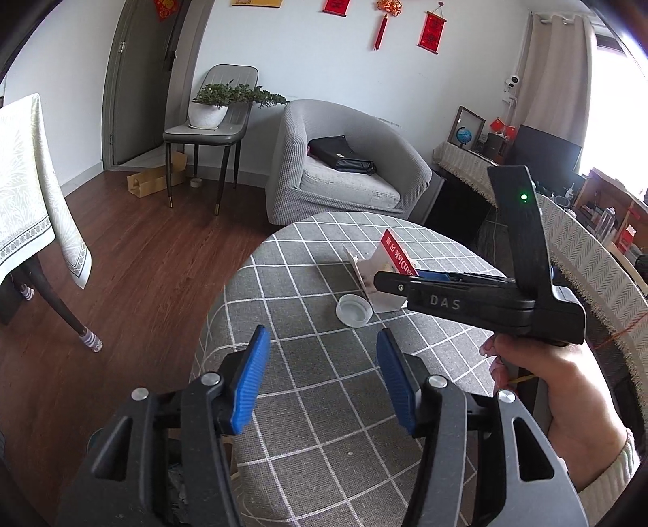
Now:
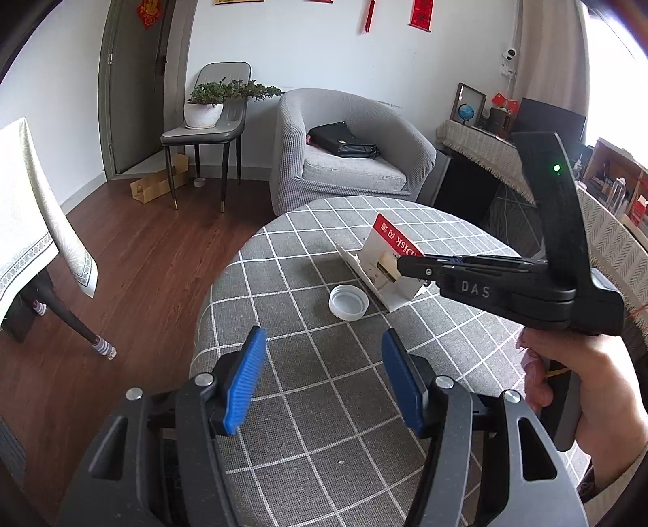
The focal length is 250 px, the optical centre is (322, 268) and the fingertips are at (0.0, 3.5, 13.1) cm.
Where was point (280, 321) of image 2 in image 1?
[292, 323]
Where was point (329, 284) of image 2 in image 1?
[336, 293]
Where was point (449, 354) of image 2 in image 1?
[442, 362]
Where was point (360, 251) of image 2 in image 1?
[361, 264]
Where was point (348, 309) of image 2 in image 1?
[353, 316]
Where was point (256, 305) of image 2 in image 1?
[269, 307]
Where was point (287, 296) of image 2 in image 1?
[298, 301]
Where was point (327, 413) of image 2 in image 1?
[336, 409]
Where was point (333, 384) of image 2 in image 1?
[341, 383]
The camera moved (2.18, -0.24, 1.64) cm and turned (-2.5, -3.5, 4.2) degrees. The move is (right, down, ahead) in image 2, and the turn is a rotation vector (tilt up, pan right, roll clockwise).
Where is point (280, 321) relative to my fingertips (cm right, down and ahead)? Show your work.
Same point in image 1: (292, 323)
Lens distortion: small
With the camera's turn undone = (292, 323) rotated by (2.5, 3.5, -4.2) degrees = (311, 313)
Shift in x = 311 - 280 = 31 px
Pixels from centre = 311 - 322 = -11 px
Depth = (focal length × move right - pixels from centre × move ahead) / shift = (250 × 2.18 - (-11) × 1.64) / 31 = (545 - (-18.04)) / 31 = 563.04 / 31 = 18.2 cm
Right of the camera = (x - centre x) × depth / focal length = (280 - 322) × 18.2 / 250 = -3.1 cm
Down from the camera = (y - centre y) × depth / focal length = (321 - 268) × 18.2 / 250 = 3.9 cm
From the fingertips = (right, down, depth) - fingertips = (-3.1, 3.9, 18.2) - (0.0, 3.5, 13.1) = (-3.1, 0.4, 5.1) cm
Between the fingers? no
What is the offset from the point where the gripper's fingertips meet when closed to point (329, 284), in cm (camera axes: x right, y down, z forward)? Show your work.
Same point in image 1: (336, 293)
Lens distortion: small
With the camera's turn undone = (336, 293) rotated by (2.5, 3.5, -4.2) degrees = (353, 280)
Shift in x = 353 - 329 = 24 px
Pixels from centre = 353 - 322 = 31 px
Depth = (focal length × move right - pixels from centre × move ahead) / shift = (250 × 2.18 - 31 × 1.64) / 24 = (545 - 50.84) / 24 = 494.16 / 24 = 20.6 cm
Right of the camera = (x - centre x) × depth / focal length = (329 - 322) × 20.6 / 250 = 0.6 cm
Down from the camera = (y - centre y) × depth / focal length = (284 - 268) × 20.6 / 250 = 1.3 cm
From the fingertips = (right, down, depth) - fingertips = (0.6, 1.3, 20.6) - (0.0, 3.5, 13.1) = (0.6, -2.2, 7.5) cm
Between the fingers? no
